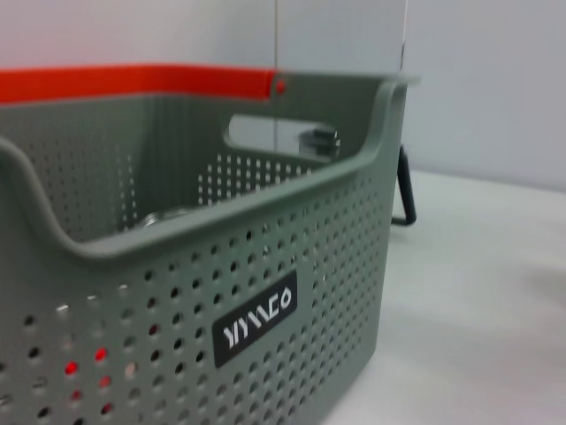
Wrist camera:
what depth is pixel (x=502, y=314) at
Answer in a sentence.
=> Pixel (x=502, y=314) sits 458 millimetres from the camera.
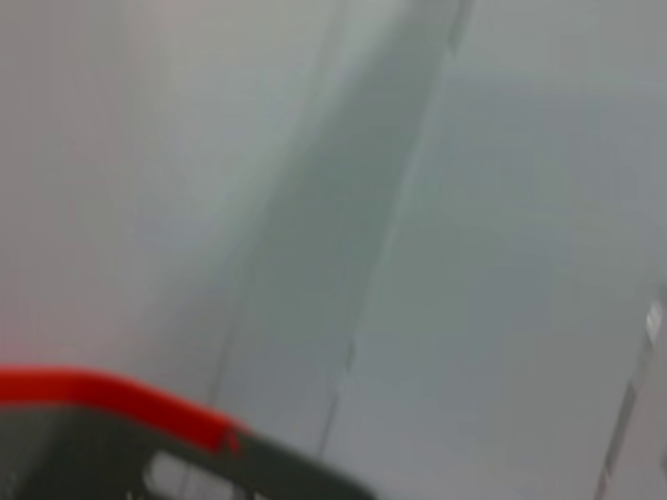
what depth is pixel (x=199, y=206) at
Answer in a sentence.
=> Pixel (x=199, y=206) sits 548 millimetres from the camera.
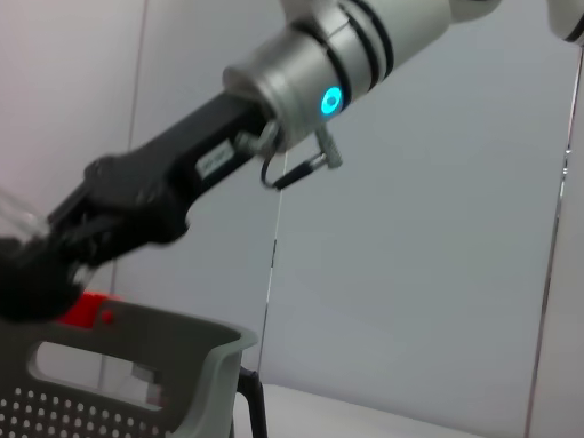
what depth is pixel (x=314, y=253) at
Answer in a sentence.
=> Pixel (x=314, y=253) sits 1017 millimetres from the camera.
